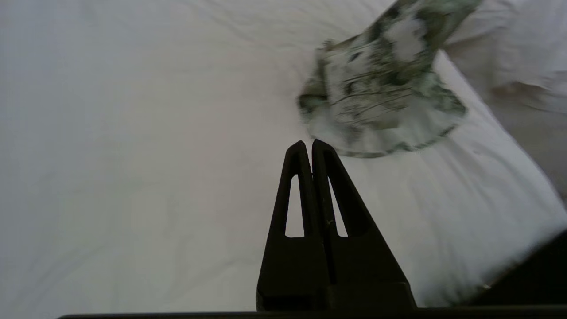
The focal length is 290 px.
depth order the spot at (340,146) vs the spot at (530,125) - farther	the spot at (530,125)
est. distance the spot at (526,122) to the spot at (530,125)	0.017 m
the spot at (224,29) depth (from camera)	0.567 m
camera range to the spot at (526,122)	1.004 m
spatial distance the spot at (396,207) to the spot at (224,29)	0.458 m
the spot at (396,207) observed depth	0.454 m
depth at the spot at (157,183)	0.374 m
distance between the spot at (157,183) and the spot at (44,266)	0.140 m
